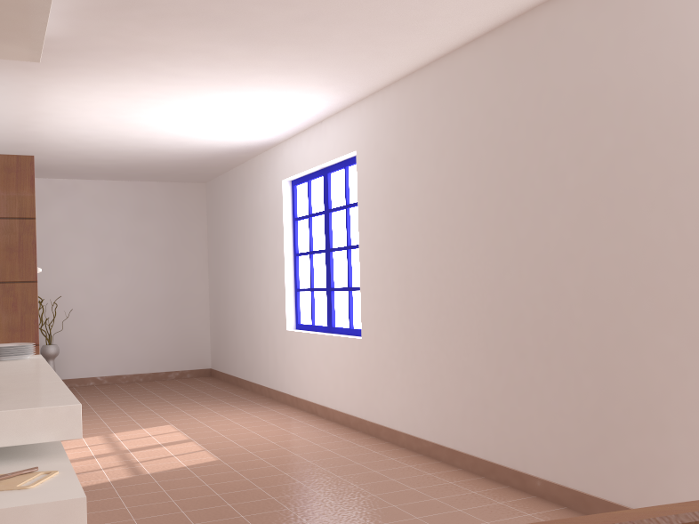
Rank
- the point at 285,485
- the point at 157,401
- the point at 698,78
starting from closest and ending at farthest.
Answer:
the point at 698,78, the point at 285,485, the point at 157,401

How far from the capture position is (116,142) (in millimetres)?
7416

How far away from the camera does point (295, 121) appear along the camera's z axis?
6629 mm

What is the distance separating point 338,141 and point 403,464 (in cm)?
271

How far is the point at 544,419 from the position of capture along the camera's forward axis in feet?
13.0

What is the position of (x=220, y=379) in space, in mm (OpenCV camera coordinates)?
(-1600, 1456, 9827)

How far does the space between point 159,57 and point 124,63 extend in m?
0.26

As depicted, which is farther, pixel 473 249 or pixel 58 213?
pixel 58 213

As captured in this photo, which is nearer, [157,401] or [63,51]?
[63,51]

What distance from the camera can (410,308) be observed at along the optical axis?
17.3ft

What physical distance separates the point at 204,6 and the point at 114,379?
6808 mm

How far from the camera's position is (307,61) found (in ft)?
16.0

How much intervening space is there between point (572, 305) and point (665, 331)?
0.60m

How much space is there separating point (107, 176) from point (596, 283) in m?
7.27

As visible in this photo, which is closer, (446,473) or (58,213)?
(446,473)

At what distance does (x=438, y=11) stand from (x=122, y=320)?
6.98 meters

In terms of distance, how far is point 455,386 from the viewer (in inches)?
187

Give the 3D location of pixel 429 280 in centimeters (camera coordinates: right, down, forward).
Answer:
(51, 12, 503)

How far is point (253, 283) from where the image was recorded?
27.9ft

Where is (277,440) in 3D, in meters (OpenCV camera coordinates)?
(-0.53, 1.31, 5.76)

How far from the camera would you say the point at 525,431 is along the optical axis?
4107 millimetres

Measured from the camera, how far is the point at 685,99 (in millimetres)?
3111

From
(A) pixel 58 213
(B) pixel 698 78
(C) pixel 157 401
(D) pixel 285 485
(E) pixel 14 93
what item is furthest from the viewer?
(A) pixel 58 213
